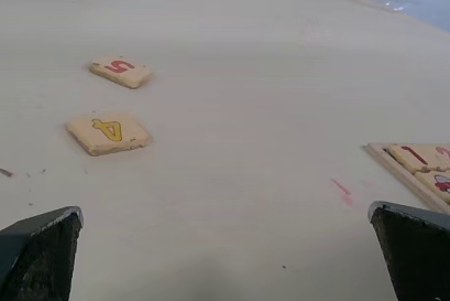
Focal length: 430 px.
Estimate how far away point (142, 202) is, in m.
0.184
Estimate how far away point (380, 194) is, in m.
0.247
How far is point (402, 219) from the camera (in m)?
0.090
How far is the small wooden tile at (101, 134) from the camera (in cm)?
22.4
